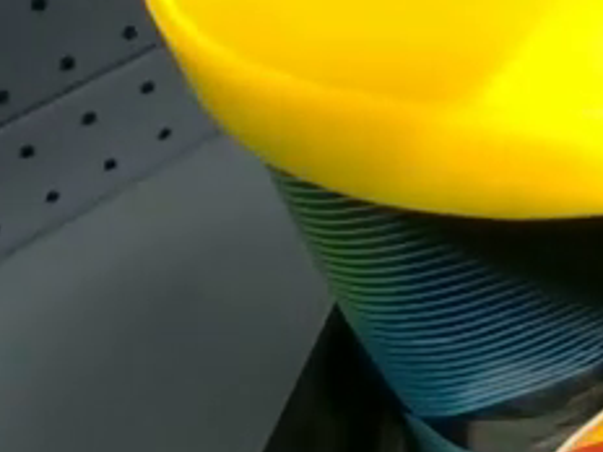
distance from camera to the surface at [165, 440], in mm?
~280 millimeters

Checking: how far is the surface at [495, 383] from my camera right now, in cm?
~6.9 centimeters

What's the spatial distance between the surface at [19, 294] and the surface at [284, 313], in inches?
~3.9 inches

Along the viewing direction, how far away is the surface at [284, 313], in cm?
~30.5 centimeters

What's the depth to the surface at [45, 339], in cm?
~31.7 centimeters

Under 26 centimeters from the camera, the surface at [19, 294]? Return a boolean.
false

